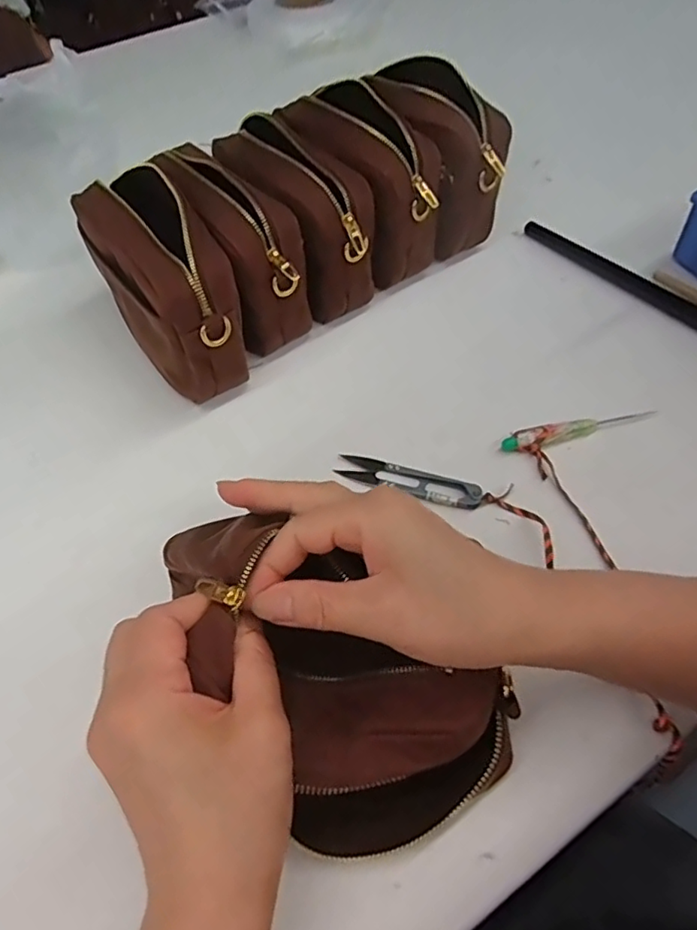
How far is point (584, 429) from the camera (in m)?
0.415
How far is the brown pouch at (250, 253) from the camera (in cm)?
48.7
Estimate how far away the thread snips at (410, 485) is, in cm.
41.0
